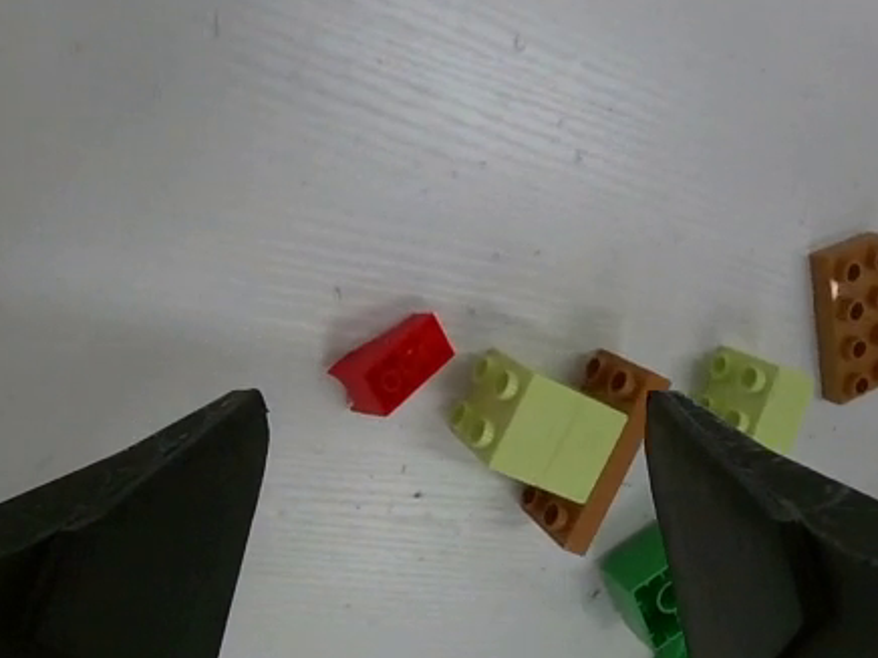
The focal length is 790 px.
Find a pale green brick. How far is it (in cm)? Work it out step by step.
Location: (540, 431)
Edges: (467, 397), (605, 464)
Size in the image = √((605 - 467)² + (464 - 397)²) = 153 px
Physical size ≈ 4.8 cm
Distance = focal length × physical size / size in the image = 790 × 4.8 / 153 = 24.8 cm
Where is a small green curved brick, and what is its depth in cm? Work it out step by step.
Location: (760, 395)
Edges: (708, 380), (801, 416)
Size in the image = √((801 - 708)² + (416 - 380)²) = 100 px
Physical size ≈ 3.4 cm
Distance = focal length × physical size / size in the image = 790 × 3.4 / 100 = 26.9 cm
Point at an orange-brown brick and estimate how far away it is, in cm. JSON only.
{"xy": [852, 268], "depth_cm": 30.1}
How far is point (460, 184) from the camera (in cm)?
24.2
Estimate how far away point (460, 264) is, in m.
0.25
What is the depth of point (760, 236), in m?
0.29
